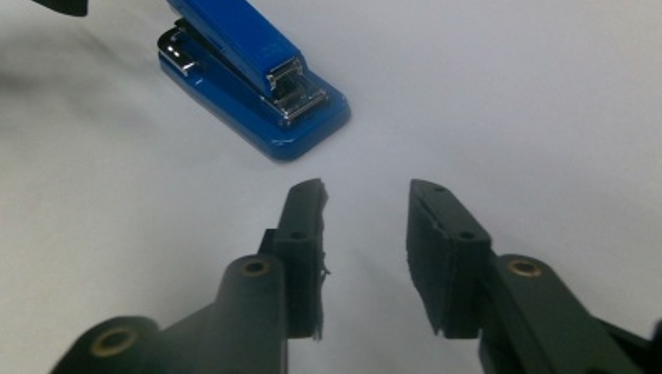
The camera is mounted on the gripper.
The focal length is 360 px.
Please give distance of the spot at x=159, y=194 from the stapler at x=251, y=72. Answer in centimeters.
7.1
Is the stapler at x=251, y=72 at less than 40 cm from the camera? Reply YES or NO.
YES
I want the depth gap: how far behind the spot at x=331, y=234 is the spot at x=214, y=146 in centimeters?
3.6
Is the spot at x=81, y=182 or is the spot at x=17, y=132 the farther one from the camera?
spot at x=17, y=132
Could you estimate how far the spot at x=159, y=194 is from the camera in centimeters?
17.1
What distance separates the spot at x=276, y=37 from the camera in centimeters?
17.0
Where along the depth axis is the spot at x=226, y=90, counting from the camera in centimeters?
19.2
